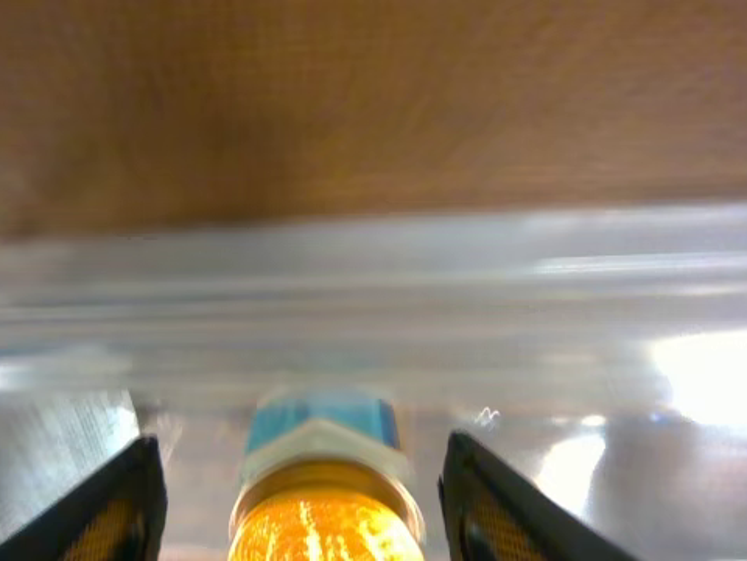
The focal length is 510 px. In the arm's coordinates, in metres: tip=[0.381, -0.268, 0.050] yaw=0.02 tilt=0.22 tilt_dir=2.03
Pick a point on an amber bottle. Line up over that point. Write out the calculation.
Amber bottle: at (322, 497)
Going straight down, the gripper lands at: (322, 349)
Error right in the picture ≈ 0.004 m
Error up in the picture ≈ -0.009 m
Picture right, in the arm's axes = (cos(yaw), sin(yaw)) = (cos(0.02), sin(0.02)) = (1.000, 0.020)
Picture up, in the arm's axes = (-sin(yaw), cos(yaw)) = (-0.020, 1.000)
Move = error right · picture right + error up · picture up = 0.004 · (1.000, 0.020) + (-0.009) · (-0.020, 1.000) = (0.004, -0.009) m
New position = tip + move = (0.381, -0.268) + (0.004, -0.009) = (0.385, -0.277) m
Length of the move = √(0.004² + (-0.009)²) = 0.010 m
Lined up already (within 0.02 m)? 0.010 < 0.02, so yes
